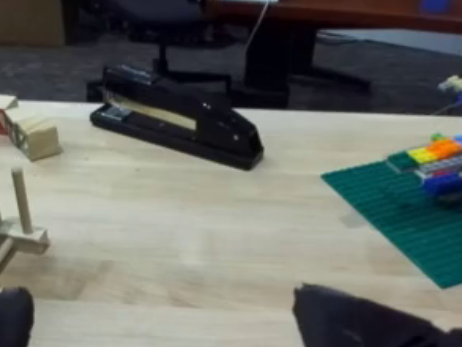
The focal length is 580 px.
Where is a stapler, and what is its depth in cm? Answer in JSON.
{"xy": [155, 109], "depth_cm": 56.4}
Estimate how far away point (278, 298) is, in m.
0.406
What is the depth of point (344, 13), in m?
1.220
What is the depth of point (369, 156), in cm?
55.8
